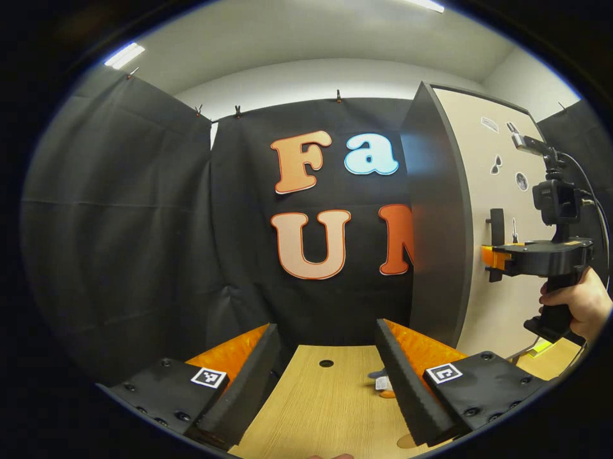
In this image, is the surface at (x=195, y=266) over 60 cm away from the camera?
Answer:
yep
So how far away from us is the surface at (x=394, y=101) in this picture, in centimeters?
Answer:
87 cm
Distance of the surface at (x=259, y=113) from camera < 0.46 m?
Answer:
nope
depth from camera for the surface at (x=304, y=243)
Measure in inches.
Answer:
35 in
